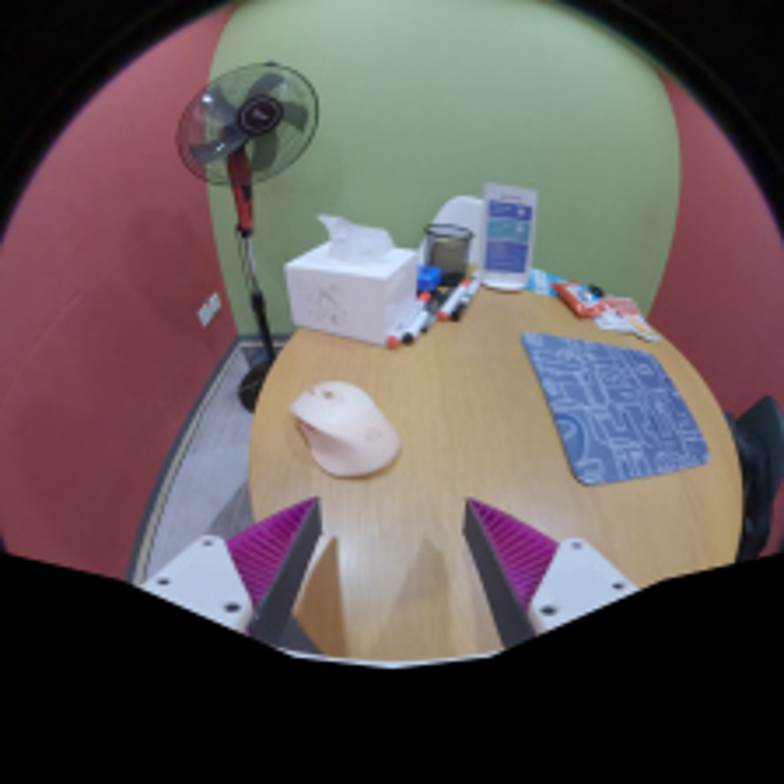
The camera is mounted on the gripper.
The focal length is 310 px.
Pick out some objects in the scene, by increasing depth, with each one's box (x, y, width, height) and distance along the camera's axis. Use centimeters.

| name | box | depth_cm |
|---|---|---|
| beige computer mouse | [290, 382, 109, 94] | 23.6 |
| blue mouse pad | [522, 332, 188, 151] | 30.3 |
| white tissue box | [284, 242, 132, 104] | 34.9 |
| whiteboard marker | [438, 280, 31, 42] | 43.8 |
| blue whiteboard eraser | [416, 266, 25, 24] | 45.5 |
| black mesh pen holder | [424, 224, 48, 63] | 46.6 |
| red snack packet | [553, 280, 53, 38] | 48.4 |
| red snack packet | [602, 298, 38, 17] | 52.1 |
| white chair | [430, 196, 53, 70] | 91.3 |

